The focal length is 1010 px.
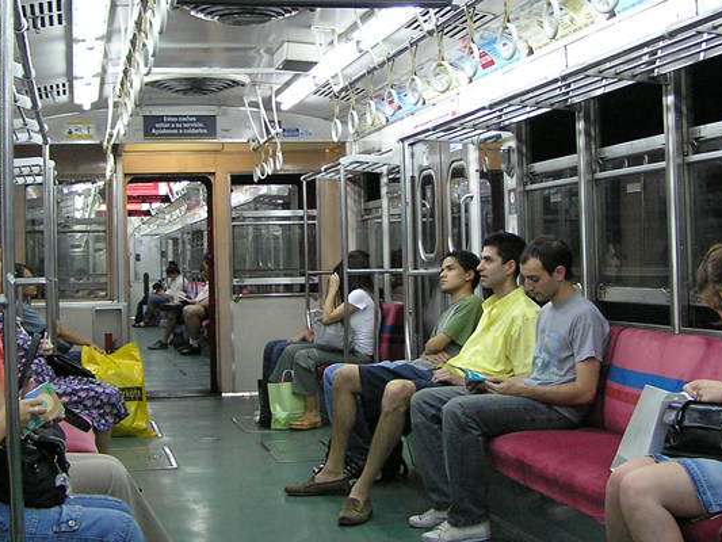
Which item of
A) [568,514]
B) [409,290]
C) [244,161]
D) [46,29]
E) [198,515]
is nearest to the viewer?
[568,514]

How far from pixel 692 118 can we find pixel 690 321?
2.83ft

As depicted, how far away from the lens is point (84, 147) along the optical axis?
30.0ft

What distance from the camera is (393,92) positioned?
7318mm

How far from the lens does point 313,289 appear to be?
971cm

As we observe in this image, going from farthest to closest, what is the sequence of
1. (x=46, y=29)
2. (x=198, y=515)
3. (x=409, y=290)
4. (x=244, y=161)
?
(x=244, y=161)
(x=409, y=290)
(x=46, y=29)
(x=198, y=515)

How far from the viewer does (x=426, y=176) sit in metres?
6.84

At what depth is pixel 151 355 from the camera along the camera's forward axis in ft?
47.6

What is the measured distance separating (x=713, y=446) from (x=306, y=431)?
467 cm

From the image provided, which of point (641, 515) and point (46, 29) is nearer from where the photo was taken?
point (641, 515)

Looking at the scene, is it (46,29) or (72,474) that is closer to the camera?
(72,474)

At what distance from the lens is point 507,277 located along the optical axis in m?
5.04

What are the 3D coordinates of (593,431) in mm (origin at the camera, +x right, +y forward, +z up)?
(1001, 4350, -690)

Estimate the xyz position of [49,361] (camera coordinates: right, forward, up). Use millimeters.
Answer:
(-1651, 5346, -477)

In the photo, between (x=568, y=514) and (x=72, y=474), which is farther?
(x=568, y=514)

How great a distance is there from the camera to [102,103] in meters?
9.11

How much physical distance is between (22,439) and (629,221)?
3.04 m

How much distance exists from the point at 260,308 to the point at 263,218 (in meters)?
0.85

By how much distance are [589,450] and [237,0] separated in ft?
7.09

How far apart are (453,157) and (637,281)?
2.08 meters

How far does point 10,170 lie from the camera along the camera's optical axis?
259cm

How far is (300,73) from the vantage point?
798 centimetres

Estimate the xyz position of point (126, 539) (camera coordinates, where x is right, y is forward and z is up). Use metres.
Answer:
(-0.63, 2.70, -0.72)
